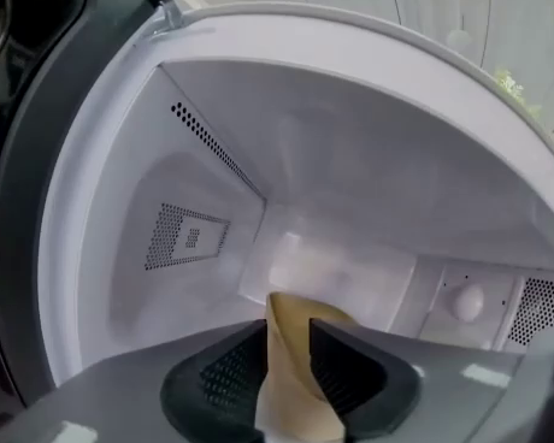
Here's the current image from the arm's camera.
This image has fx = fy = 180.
**Question:** please estimate depth for the spot at x=326, y=387
**Answer:** about 7.2 cm

**Question:** Please report the distance between the lens and the spot at x=251, y=219.
**Answer:** about 27.0 cm

**Question:** What's the camera's distance to the spot at x=151, y=219?
**Answer:** about 10.8 cm

**Question:** Where along the depth axis is the spot at x=388, y=289, counting from the camera?
**Answer:** about 26.6 cm

